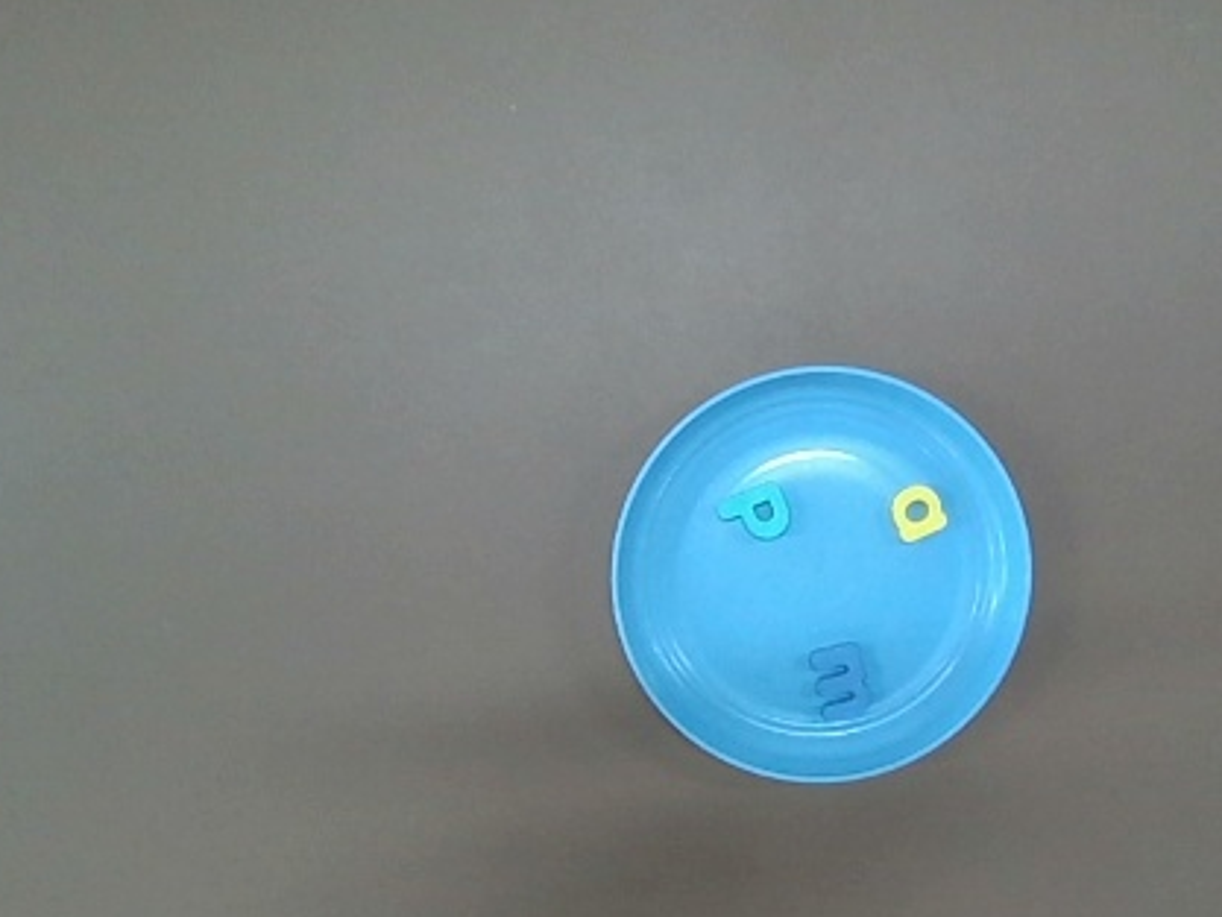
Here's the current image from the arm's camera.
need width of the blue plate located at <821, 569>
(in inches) 7.7 inches
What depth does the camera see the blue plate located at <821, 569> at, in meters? 0.550 meters
